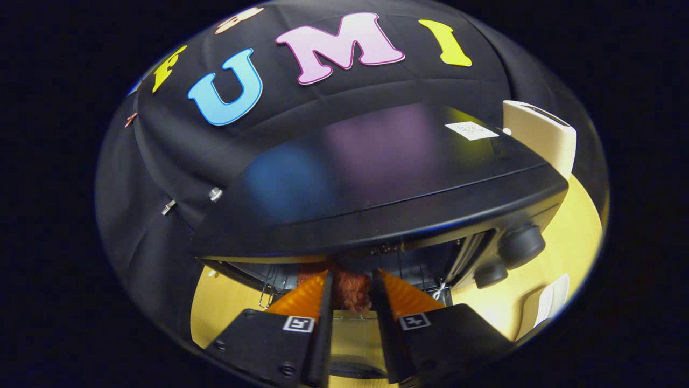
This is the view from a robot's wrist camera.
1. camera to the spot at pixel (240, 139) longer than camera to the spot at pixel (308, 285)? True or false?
True.
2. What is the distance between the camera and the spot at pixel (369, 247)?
2.6 inches.
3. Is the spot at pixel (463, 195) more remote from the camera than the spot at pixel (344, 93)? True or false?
False.
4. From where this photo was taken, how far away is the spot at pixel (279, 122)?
20.2 inches.
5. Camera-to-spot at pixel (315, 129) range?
21.4 inches.
